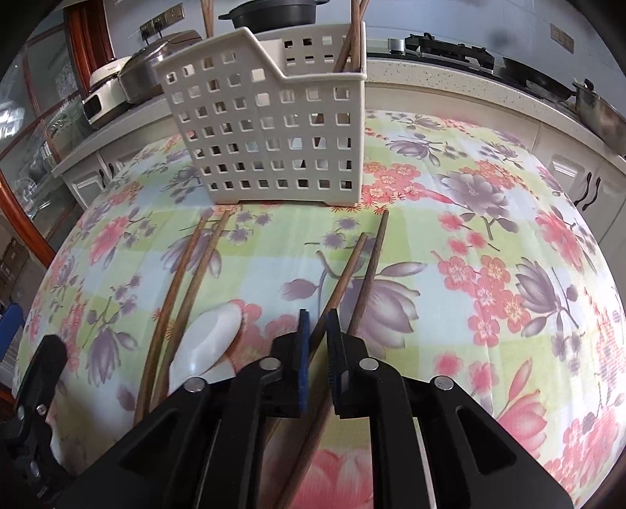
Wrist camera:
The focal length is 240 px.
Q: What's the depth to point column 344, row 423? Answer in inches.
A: 4 inches
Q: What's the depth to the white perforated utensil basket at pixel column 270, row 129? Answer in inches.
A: 6 inches
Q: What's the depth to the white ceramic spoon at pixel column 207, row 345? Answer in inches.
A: 5 inches
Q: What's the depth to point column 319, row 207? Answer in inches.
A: 8 inches
